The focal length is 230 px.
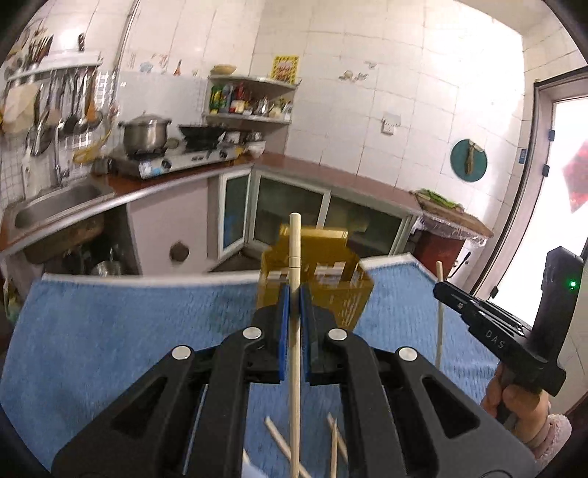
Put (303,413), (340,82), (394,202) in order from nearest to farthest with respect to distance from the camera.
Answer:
(303,413)
(394,202)
(340,82)

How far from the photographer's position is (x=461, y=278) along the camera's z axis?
1610 mm

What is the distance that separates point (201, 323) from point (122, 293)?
176mm

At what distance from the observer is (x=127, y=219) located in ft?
2.422

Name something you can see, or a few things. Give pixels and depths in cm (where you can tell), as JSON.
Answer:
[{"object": "sink", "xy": [55, 206]}, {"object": "amber perforated utensil holder", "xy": [320, 283]}, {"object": "pale wooden chopstick", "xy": [295, 250], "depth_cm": 13.3}, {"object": "steel pot", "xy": [145, 134], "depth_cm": 82.7}]

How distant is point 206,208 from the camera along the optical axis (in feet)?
4.242

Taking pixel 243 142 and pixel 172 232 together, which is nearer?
pixel 172 232

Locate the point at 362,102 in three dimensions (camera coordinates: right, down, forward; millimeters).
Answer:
(544, -1048, 1520)

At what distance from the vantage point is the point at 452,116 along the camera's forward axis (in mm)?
1254

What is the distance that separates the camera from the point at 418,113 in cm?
137.6

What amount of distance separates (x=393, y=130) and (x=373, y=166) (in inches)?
13.47

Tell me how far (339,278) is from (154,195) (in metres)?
0.908

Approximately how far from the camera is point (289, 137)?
187.6 centimetres

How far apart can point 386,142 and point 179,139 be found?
5.189 ft

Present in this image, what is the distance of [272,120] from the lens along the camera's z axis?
165.0 centimetres

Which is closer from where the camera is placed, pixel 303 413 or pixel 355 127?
pixel 303 413

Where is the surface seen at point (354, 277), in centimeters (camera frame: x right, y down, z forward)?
(9.7, 6.8, 34.9)

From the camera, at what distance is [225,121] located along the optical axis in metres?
1.703
